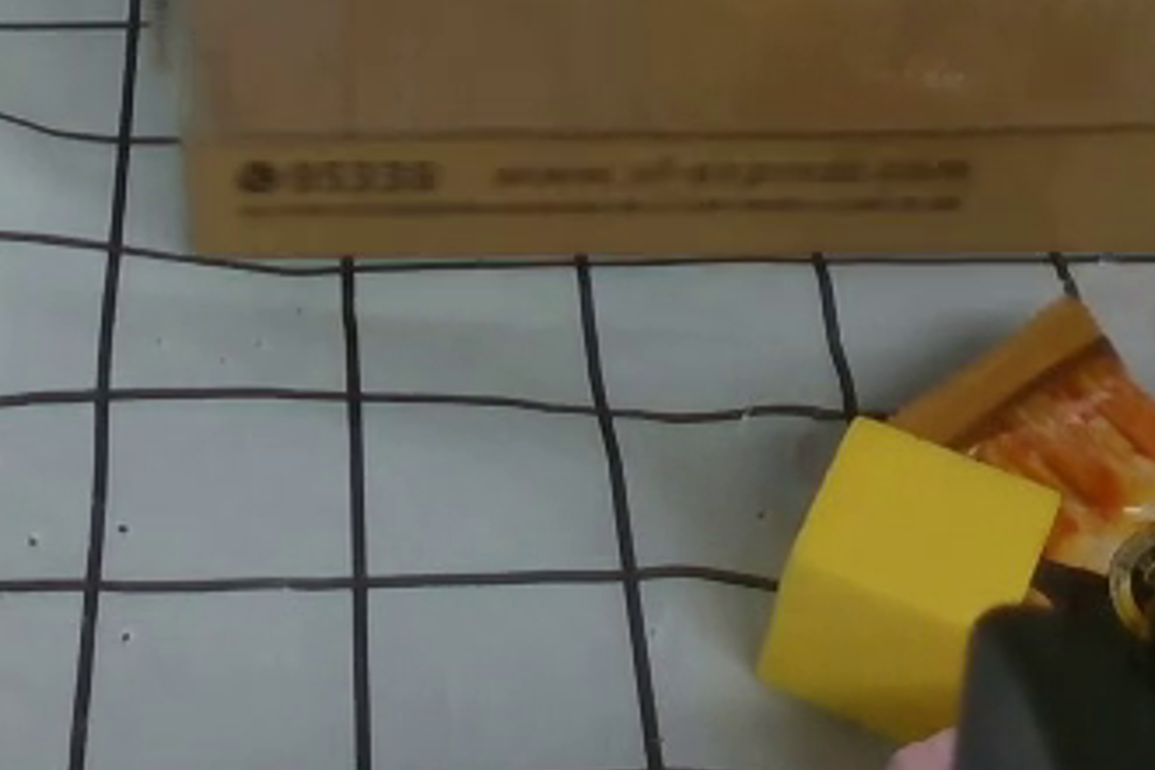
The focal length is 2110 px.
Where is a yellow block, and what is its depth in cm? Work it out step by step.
Pixel: (918, 537)
Opposite edges: (845, 717), (959, 457)
Size in pixels = √((959 - 845)² + (717 - 457)²) = 284 px
Physical size ≈ 4.9 cm
Depth = focal length × physical size / size in pixels = 2110 × 4.9 / 284 = 36.4 cm
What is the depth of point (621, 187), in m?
0.415
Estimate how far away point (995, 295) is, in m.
0.431
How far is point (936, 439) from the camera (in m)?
0.385
